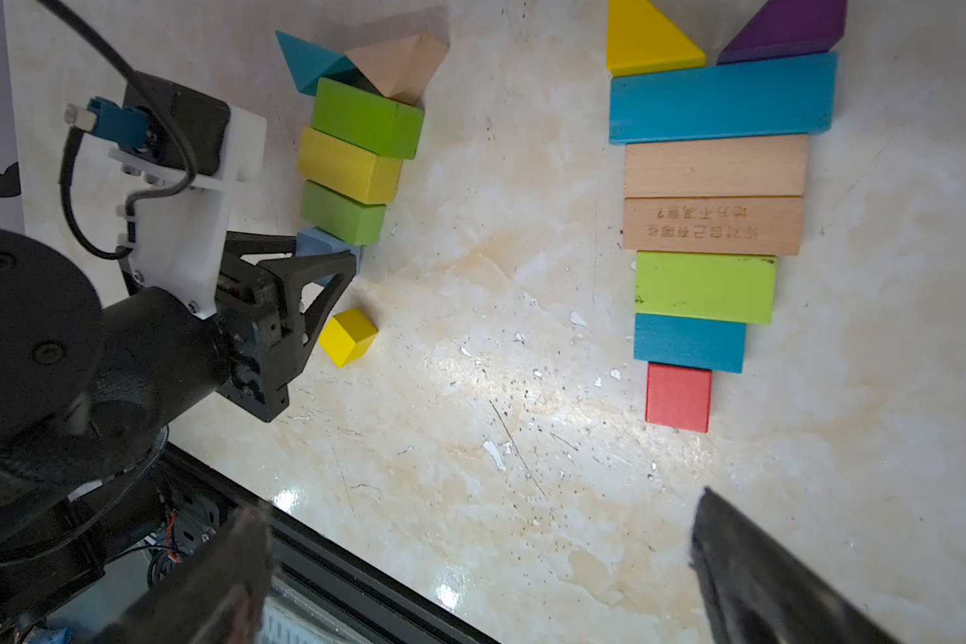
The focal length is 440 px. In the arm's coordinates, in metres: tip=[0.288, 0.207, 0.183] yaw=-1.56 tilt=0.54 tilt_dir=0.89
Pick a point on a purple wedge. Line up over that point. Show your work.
Purple wedge: pixel (800, 2)
Where the gripper would land: (612, 339)
Offset right in the image ≈ 0.071 m
Offset up in the image ≈ 0.141 m
Image right, in the arm's axes = (cos(yaw), sin(yaw)) = (cos(-1.56), sin(-1.56)) = (0.011, -1.000)
Image up, in the arm's axes = (-sin(yaw), cos(yaw)) = (1.000, 0.011)
Move = offset right × image right + offset up × image up = 0.071 × (0.011, -1.000) + 0.141 × (1.000, 0.011) = (0.142, -0.069) m
Goal = tip + move = (0.288, 0.207) + (0.142, -0.069) = (0.430, 0.138) m
Distance to move = √(0.142² + (-0.069)²) = 0.158 m
Already lined up (within 0.02 m)? 0.158 ≥ 0.02, so no
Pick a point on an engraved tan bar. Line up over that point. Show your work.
Engraved tan bar: pixel (711, 226)
Where the gripper would land: (612, 339)
Offset right in the image ≈ 0.046 m
Offset up in the image ≈ 0.061 m
Image right, in the arm's axes = (cos(yaw), sin(yaw)) = (cos(-1.56), sin(-1.56)) = (0.011, -1.000)
Image up, in the arm's axes = (-sin(yaw), cos(yaw)) = (1.000, 0.011)
Move = offset right × image right + offset up × image up = 0.046 × (0.011, -1.000) + 0.061 × (1.000, 0.011) = (0.062, -0.045) m
Goal = tip + move = (0.288, 0.207) + (0.062, -0.045) = (0.350, 0.162) m
Distance to move = √(0.062² + (-0.045)²) = 0.077 m
Already lined up (within 0.02 m)? 0.077 ≥ 0.02, so no
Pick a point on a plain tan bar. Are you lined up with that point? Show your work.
Plain tan bar: pixel (715, 167)
Where the gripper would land: (612, 339)
Offset right in the image ≈ 0.045 m
Offset up in the image ≈ 0.086 m
Image right, in the arm's axes = (cos(yaw), sin(yaw)) = (cos(-1.56), sin(-1.56)) = (0.011, -1.000)
Image up, in the arm's axes = (-sin(yaw), cos(yaw)) = (1.000, 0.011)
Move = offset right × image right + offset up × image up = 0.045 × (0.011, -1.000) + 0.086 × (1.000, 0.011) = (0.086, -0.044) m
Goal = tip + move = (0.288, 0.207) + (0.086, -0.044) = (0.374, 0.163) m
Distance to move = √(0.086² + (-0.044)²) = 0.097 m
Lined up (within 0.02 m)? 0.097 ≥ 0.02, so no
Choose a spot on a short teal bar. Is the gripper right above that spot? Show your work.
Short teal bar: pixel (688, 341)
Where the gripper would land: (612, 339)
Offset right in the image ≈ 0.039 m
Offset up in the image ≈ 0.007 m
Image right, in the arm's axes = (cos(yaw), sin(yaw)) = (cos(-1.56), sin(-1.56)) = (0.011, -1.000)
Image up, in the arm's axes = (-sin(yaw), cos(yaw)) = (1.000, 0.011)
Move = offset right × image right + offset up × image up = 0.039 × (0.011, -1.000) + 0.007 × (1.000, 0.011) = (0.007, -0.039) m
Goal = tip + move = (0.288, 0.207) + (0.007, -0.039) = (0.295, 0.168) m
Distance to move = √(0.007² + (-0.039)²) = 0.040 m
Lined up (within 0.02 m)? 0.040 ≥ 0.02, so no
